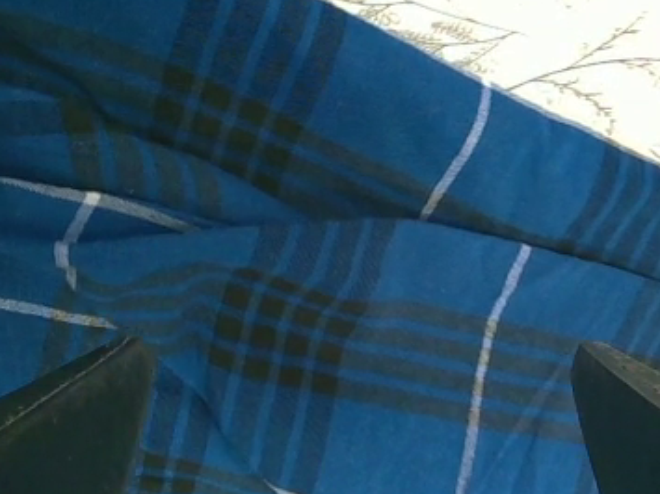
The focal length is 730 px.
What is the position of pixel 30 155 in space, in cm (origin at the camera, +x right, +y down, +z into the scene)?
(-7.2, -2.2, 18.0)

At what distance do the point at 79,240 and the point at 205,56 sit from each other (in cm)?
5.7

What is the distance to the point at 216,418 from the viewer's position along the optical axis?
214 mm

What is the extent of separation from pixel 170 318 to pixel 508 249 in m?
0.100

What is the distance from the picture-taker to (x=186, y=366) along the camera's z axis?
0.679 feet

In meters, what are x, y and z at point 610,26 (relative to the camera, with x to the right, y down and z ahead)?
(0.085, -0.066, 0.218)

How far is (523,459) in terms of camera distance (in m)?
0.225

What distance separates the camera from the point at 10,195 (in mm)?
180

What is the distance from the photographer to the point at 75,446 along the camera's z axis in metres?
0.115

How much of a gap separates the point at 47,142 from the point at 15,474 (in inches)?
4.12

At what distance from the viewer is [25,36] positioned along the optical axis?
0.571 ft

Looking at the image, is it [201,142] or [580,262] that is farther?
[580,262]

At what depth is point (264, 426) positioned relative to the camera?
211mm

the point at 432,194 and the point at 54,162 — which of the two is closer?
the point at 54,162

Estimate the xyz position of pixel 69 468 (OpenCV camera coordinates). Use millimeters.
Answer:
(-40, 34, 113)

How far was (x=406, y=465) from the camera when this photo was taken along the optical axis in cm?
21.7

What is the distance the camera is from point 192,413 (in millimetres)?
217

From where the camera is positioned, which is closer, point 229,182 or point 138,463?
point 229,182

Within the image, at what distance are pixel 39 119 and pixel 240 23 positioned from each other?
0.054 meters

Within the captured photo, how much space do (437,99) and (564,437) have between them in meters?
0.114

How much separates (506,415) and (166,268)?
0.112 metres
